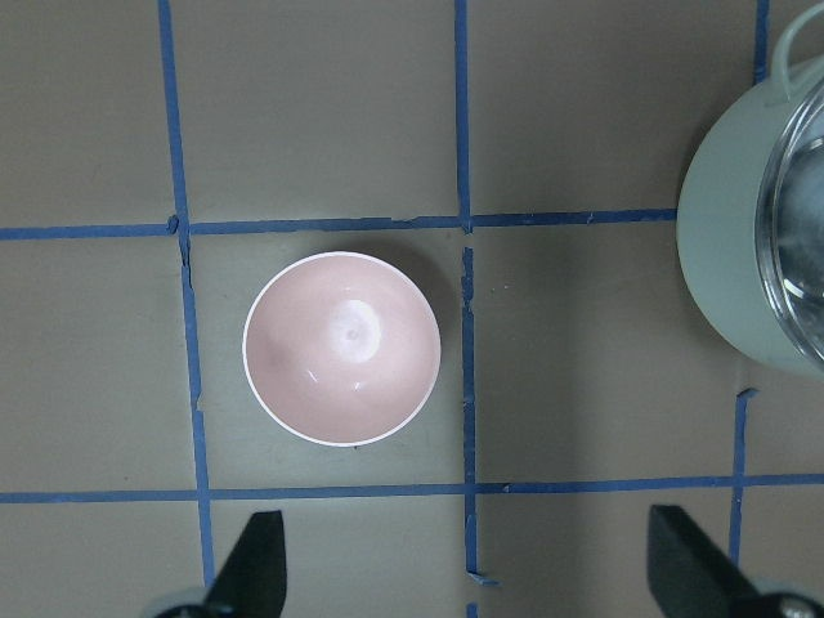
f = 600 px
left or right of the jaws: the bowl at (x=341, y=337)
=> left
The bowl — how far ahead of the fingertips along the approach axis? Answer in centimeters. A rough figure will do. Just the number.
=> 35
